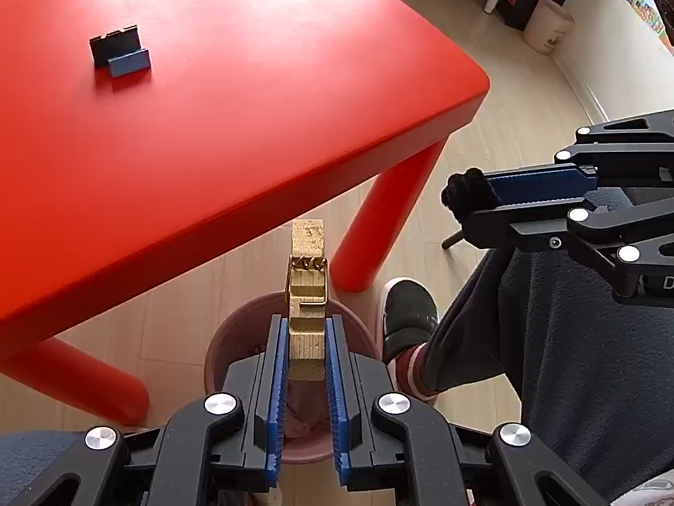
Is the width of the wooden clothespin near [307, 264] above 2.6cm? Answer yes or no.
no

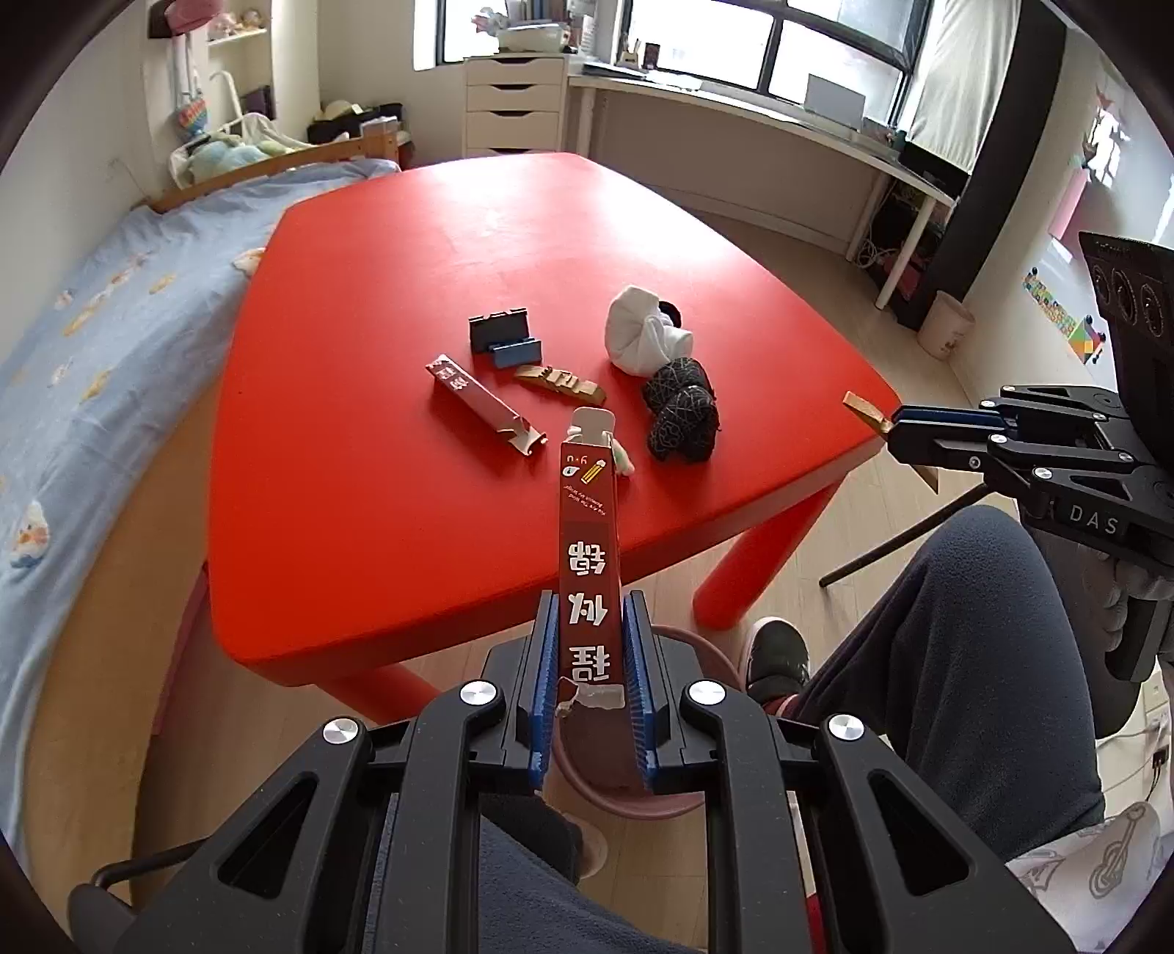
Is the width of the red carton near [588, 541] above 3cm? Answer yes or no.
no

